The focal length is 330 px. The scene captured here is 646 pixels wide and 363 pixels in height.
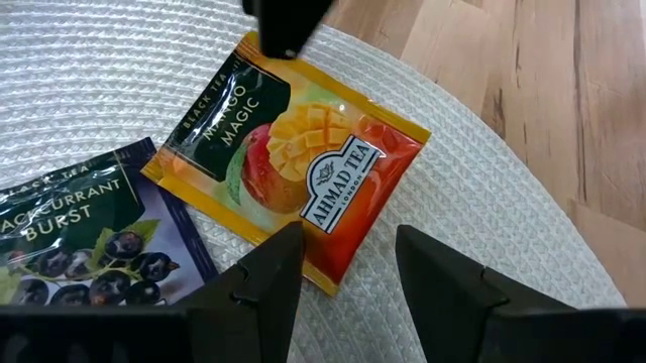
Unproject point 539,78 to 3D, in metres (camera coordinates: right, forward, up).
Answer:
(0.097, 0.147, 0.048)

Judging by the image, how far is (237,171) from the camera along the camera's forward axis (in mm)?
105

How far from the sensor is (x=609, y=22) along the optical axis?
17.2 cm

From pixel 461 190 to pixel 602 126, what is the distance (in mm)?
81

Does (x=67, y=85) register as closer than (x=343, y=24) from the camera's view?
Yes

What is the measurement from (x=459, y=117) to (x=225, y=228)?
0.097 meters

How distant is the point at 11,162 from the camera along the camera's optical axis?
0.095m

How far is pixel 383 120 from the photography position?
0.107m

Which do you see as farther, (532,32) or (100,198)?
(532,32)

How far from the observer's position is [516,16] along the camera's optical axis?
16.1cm

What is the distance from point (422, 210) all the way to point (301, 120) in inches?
1.99

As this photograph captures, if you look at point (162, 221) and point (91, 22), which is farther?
point (91, 22)

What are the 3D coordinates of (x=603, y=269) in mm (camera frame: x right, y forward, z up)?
(97, 113, -30)

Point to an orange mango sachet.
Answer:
(304,171)

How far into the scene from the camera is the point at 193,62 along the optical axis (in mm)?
119

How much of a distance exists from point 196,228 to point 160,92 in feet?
0.167

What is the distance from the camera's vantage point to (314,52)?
13.0 cm

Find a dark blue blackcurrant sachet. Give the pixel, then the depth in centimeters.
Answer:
(71, 242), 8.8 centimeters

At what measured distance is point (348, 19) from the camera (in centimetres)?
14.2
